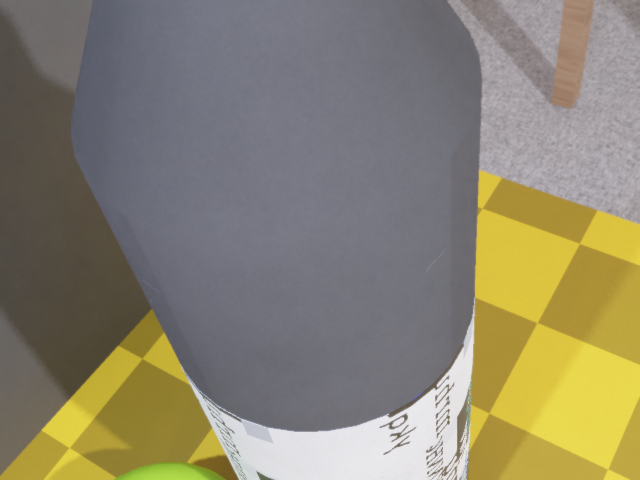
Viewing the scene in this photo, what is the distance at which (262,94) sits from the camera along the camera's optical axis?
13.7cm

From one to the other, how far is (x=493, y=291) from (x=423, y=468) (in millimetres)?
180

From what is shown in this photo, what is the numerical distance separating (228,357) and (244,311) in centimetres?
2.3

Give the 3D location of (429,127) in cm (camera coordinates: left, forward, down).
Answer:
(-2.0, 15.1, -2.1)

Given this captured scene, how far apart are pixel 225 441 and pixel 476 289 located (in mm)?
205

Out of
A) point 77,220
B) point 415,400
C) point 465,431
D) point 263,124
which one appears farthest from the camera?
point 77,220

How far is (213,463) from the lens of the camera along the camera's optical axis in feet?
1.224

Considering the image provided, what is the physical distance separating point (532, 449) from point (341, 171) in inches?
10.00

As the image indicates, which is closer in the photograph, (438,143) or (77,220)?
(438,143)

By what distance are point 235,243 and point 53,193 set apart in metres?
0.217

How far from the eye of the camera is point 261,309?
165 millimetres

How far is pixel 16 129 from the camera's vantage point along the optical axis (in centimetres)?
31.3

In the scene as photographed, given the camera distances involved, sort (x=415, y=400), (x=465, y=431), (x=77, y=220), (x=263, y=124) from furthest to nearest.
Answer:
(x=77, y=220) > (x=465, y=431) > (x=415, y=400) > (x=263, y=124)

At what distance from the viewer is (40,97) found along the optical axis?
31.6 cm

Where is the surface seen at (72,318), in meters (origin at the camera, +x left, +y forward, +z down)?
(0.115, 0.382, 0.037)

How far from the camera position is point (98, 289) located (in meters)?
0.390

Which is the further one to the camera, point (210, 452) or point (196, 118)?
point (210, 452)

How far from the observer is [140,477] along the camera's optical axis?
0.994 ft

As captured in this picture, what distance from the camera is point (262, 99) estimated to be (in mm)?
137

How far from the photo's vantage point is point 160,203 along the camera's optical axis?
150mm

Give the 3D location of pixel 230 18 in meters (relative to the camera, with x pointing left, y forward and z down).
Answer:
(0.014, 0.132, -0.036)

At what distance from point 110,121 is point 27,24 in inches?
6.77

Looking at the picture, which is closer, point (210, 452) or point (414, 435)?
point (414, 435)
